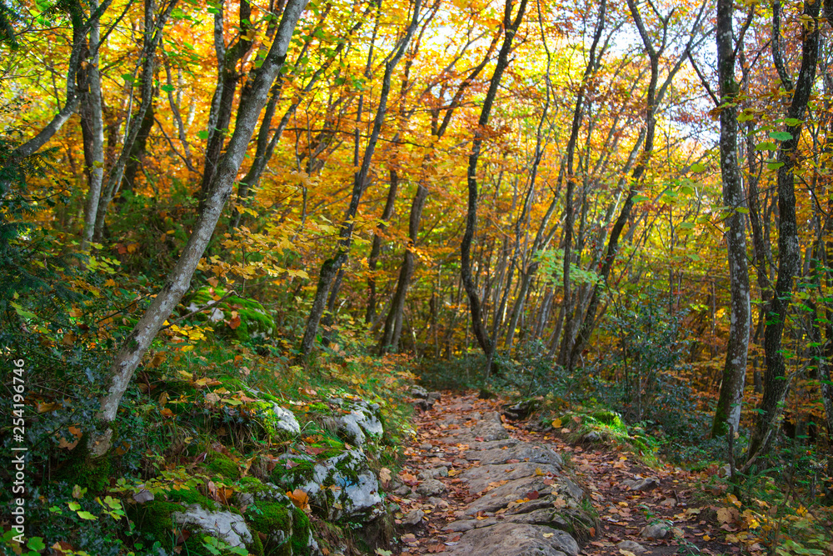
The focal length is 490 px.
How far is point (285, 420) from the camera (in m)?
4.139
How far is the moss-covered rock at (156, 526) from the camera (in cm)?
262.3
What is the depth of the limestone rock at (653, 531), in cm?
401.6
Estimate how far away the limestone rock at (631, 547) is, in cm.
383.2
